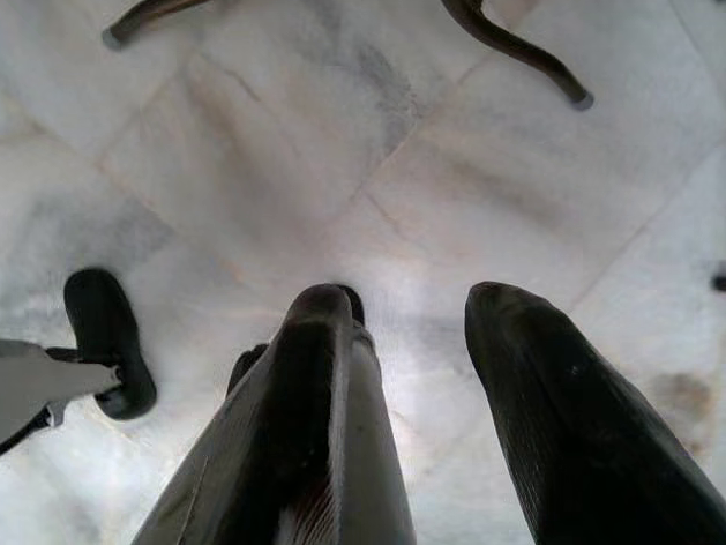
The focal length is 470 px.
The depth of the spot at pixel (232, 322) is sixty-two centimetres.
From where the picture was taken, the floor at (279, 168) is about sixty-two centimetres away.
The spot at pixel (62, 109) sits sixty centimetres from the camera.
